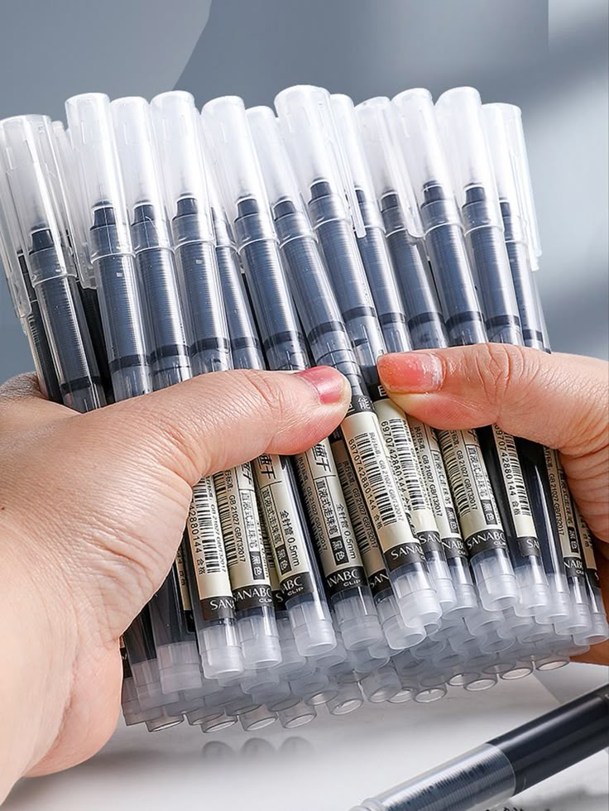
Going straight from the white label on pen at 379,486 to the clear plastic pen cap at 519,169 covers 9.6 cm.
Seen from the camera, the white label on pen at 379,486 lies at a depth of 27.4 cm.
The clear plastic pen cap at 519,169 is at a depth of 32.5 cm.
